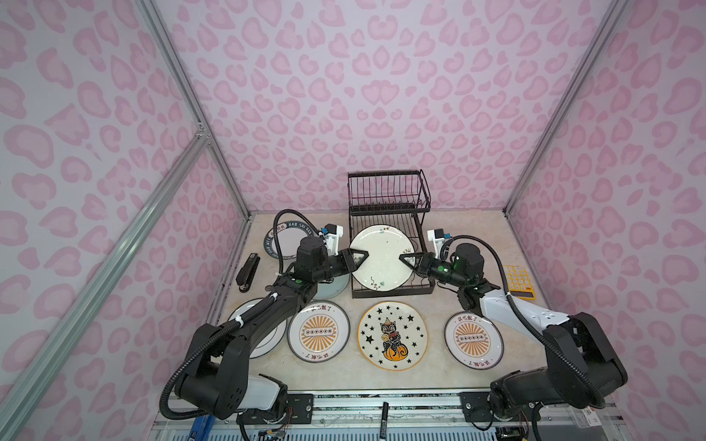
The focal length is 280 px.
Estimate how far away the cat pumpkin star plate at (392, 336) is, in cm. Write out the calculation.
Actual span ~ 21.1 cm
Endpoints: (392, 301), (392, 370)
Span in pixels = 370 - 301 = 69 px
Distance = focal length * actual span / span in pixels = 280 * 21.1 / 69 = 85.6 cm
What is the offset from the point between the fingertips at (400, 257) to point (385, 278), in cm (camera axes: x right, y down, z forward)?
-4.6, 5.7, -2.5
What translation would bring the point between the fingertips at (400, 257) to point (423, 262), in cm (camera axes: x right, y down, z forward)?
5.7, 1.1, -5.3
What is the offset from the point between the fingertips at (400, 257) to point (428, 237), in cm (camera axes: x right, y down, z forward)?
7.7, -5.9, -2.6
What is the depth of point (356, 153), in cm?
105.0
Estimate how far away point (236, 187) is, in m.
1.144
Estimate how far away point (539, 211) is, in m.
1.074
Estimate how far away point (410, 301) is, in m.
0.956
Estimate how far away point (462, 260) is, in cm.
67.4
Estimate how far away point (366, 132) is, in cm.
99.2
